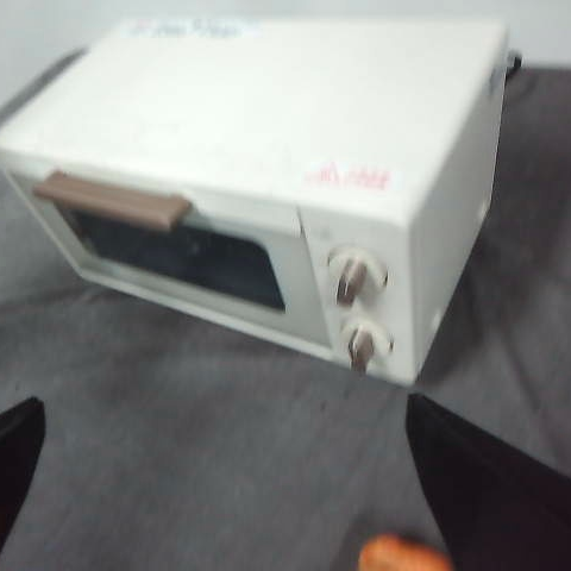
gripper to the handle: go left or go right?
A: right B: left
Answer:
B
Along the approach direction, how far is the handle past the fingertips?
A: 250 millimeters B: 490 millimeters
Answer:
A
